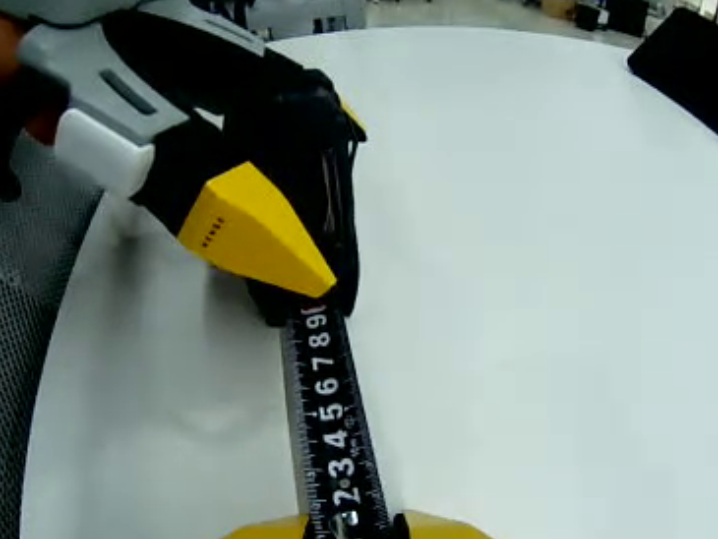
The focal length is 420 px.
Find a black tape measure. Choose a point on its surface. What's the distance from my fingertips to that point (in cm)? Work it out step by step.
Where the fingertips would meet: pixel (354, 510), depth ≈ 12.5 cm
Black tape measure: pixel (333, 451), depth ≈ 12.7 cm
Forward = object depth - fingertip depth = 12.7 - 12.5 = 0.2 cm
Right of the fingertips ≈ -0.7 cm
Down from the fingertips ≈ -2.0 cm
Distance = sqrt(forward^2 + right^2 + down^2) = sqrt(0.2^2 + (-0.7)^2 + (-2.0)^2) = 2.1 cm
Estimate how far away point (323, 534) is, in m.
0.111
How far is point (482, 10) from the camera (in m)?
2.761
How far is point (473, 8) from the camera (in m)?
2.804
